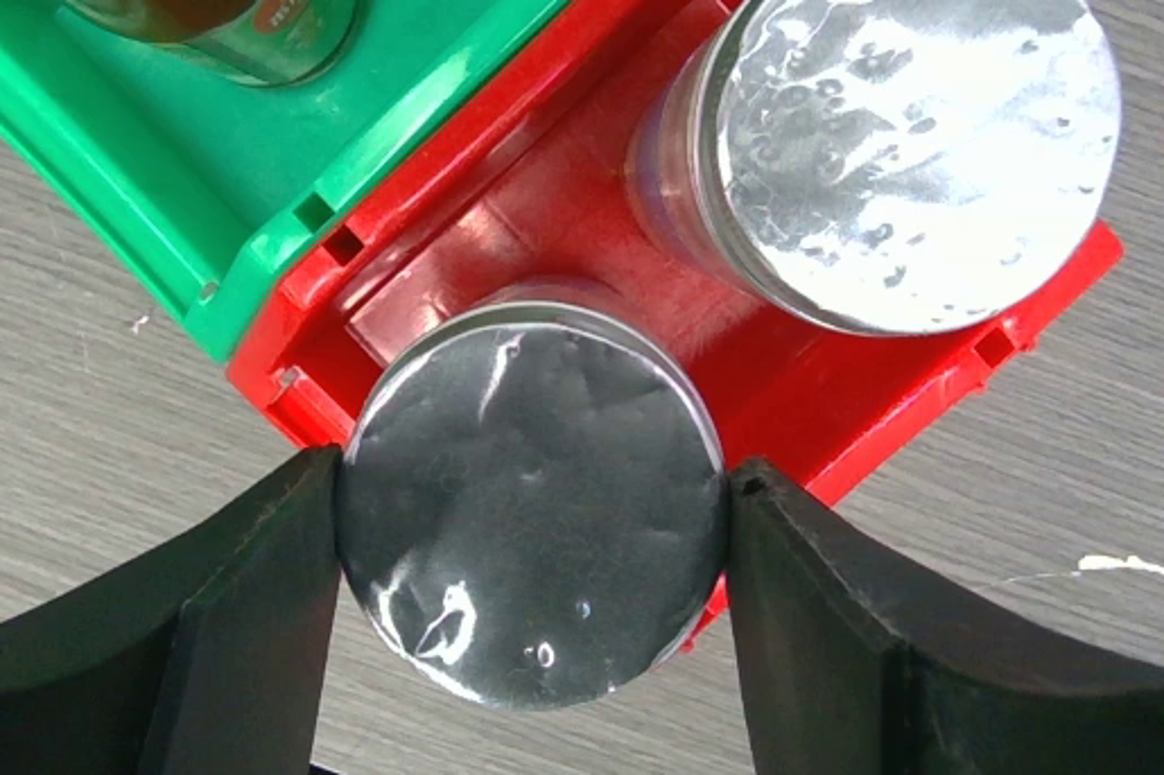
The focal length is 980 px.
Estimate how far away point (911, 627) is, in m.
0.081
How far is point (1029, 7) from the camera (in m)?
0.130
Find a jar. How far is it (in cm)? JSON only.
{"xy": [530, 550], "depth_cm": 13.4}
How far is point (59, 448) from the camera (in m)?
0.298
